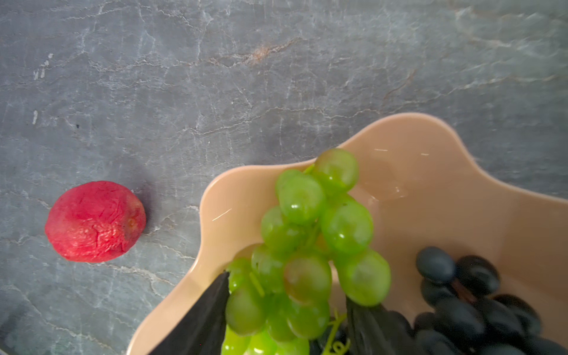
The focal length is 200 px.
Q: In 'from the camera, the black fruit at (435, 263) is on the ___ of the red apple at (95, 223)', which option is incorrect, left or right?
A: Left.
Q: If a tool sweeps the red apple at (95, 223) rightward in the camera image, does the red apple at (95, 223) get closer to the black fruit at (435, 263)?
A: Yes.
